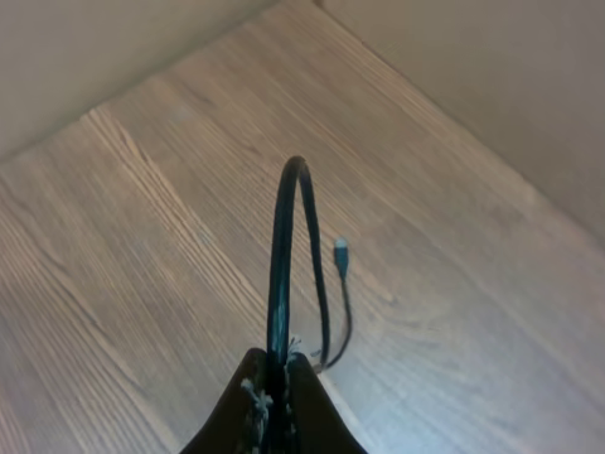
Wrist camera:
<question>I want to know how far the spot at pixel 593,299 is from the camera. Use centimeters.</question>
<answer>around 50.7 cm</answer>
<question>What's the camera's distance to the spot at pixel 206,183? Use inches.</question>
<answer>around 21.2 in</answer>
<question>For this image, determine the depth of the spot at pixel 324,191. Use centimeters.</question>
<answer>around 54.5 cm</answer>
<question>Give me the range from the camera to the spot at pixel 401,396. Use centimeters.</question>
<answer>around 44.8 cm</answer>
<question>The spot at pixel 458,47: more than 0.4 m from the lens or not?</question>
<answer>yes</answer>
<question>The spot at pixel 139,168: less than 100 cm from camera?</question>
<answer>yes</answer>
